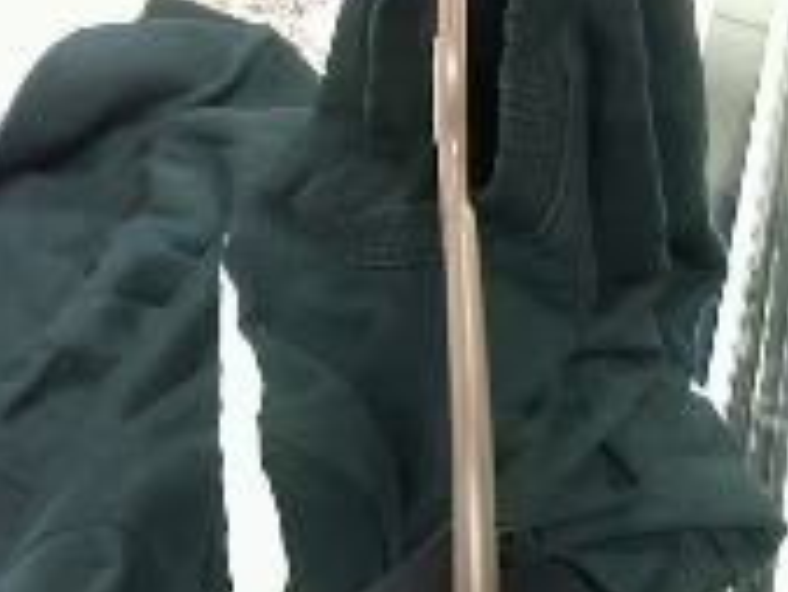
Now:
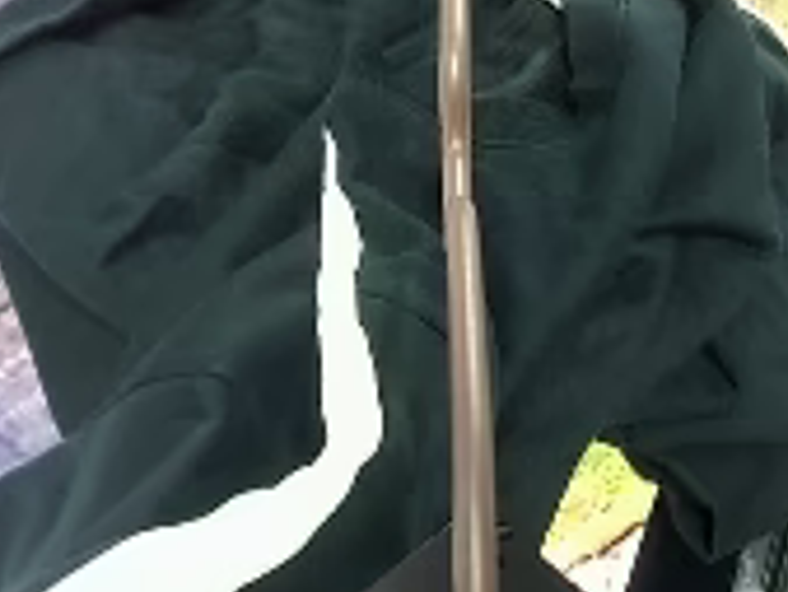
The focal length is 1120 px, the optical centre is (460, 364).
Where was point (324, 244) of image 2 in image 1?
[224, 384]
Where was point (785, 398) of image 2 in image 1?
[684, 486]
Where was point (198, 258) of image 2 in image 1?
[98, 407]
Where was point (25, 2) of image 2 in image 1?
out of view
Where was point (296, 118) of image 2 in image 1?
[189, 261]
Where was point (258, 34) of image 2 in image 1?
[148, 182]
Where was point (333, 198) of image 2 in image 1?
[225, 336]
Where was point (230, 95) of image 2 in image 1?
[123, 244]
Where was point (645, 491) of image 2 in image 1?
hidden
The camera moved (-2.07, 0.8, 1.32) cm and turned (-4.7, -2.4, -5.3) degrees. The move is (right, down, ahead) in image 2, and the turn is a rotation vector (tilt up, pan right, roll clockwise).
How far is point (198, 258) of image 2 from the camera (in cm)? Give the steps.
Match in image 1: (98, 407)
Lens distortion: small
Without the rotation = (98, 407) rotated by (4.7, 2.4, 5.3) degrees = (150, 284)
Parallax in x = 150 − 198 = -48 px
Pixels from centre = 150 − 460 = -310 px
Depth = (focal length × move right − pixels from centre × move ahead) / parallax = (1120 × (-2.07) − (-310) × 1.32) / (-48) = (-2318.4 − (-409.2)) / (-48) = -1909.2 / (-48) = 39.8 cm
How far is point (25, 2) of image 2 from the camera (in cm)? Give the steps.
Match in image 1: out of view, so can't triangulate
Estimated depth ≈ 45.7 cm
